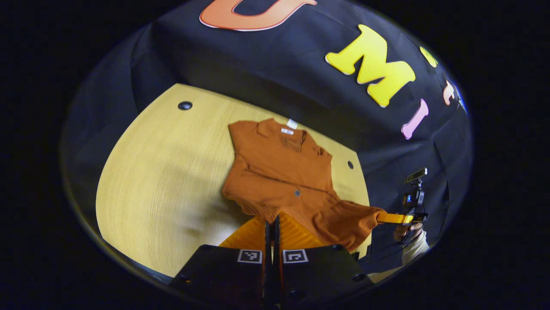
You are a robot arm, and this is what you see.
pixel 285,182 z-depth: 39.7 centimetres.
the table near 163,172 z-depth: 25.8 centimetres.
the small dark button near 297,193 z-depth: 39.5 centimetres.
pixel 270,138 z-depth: 45.6 centimetres.
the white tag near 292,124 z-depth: 56.8 centimetres.
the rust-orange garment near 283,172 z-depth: 40.8 centimetres.
